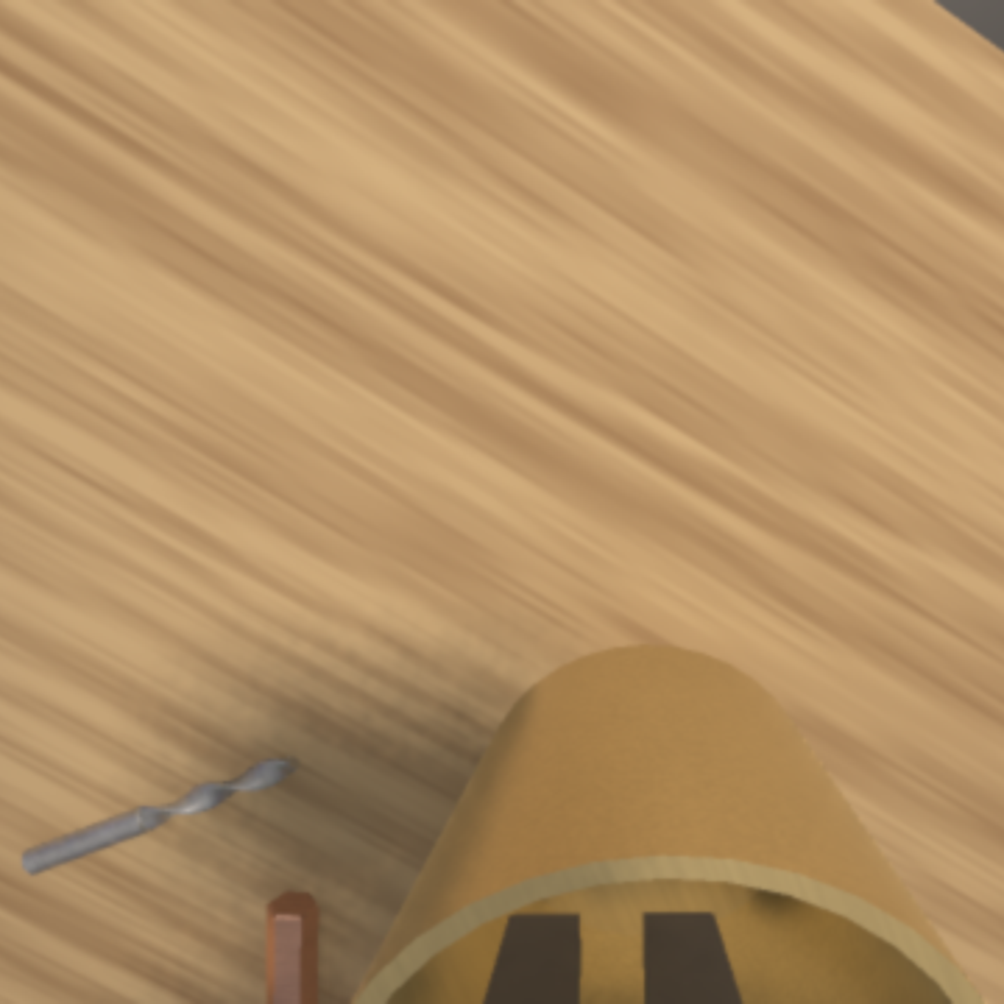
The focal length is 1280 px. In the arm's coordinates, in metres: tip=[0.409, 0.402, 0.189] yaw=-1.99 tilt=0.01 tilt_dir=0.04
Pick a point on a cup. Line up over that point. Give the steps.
Cup: pixel (662, 804)
Spot straight below the gripper: (609, 470)
Gap right in the picture ≈ 0.007 m
Gap up in the picture ≈ -0.022 m
Picture right, in the arm's axes = (cos(yaw), sin(yaw)) = (cos(-1.99), sin(-1.99)) = (-0.407, -0.913)
Picture up, in the arm's axes = (-sin(yaw), cos(yaw)) = (0.913, -0.407)
Move = gap right · picture right + gap up · picture up = 0.007 · (-0.407, -0.913) + (-0.022) · (0.913, -0.407) = (-0.023, 0.003) m
Goal = tip + move = (0.409, 0.402) + (-0.023, 0.003) = (0.386, 0.405) m
Length of the move = √((-0.023)² + 0.003²) = 0.023 m
Lined up before the move (within 0.02 m)? 0.023 ≥ 0.02, so no
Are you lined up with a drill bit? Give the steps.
Drill bit: pixel (151, 815)
Spot straight below the gripper: (609, 470)
Gap right in the picture ≈ -0.087 m
Gap up in the picture ≈ -0.065 m
Picture right, in the arm's axes = (cos(yaw), sin(yaw)) = (cos(-1.99), sin(-1.99)) = (-0.407, -0.913)
Picture up, in the arm's axes = (-sin(yaw), cos(yaw)) = (0.913, -0.407)
Move = gap right · picture right + gap up · picture up = -0.087 · (-0.407, -0.913) + (-0.065) · (0.913, -0.407) = (-0.024, 0.106) m
Goal = tip + move = (0.409, 0.402) + (-0.024, 0.106) = (0.385, 0.508) m
Length of the move = √((-0.024)² + 0.106²) = 0.109 m
Lined up (within 0.02 m)? 0.109 ≥ 0.02, so no
